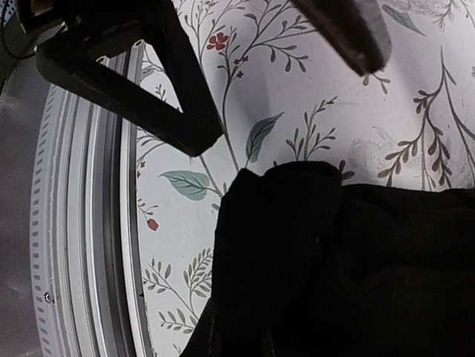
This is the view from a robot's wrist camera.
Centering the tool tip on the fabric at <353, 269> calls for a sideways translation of 4 cm right.
